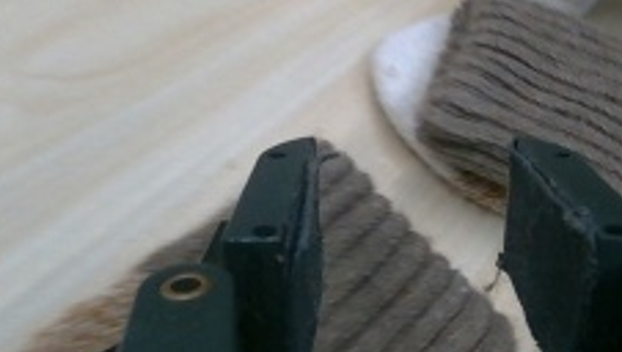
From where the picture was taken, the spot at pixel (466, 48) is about 8 inches away.
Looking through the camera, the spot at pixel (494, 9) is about 8 inches away.
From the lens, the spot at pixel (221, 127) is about 8 inches away.
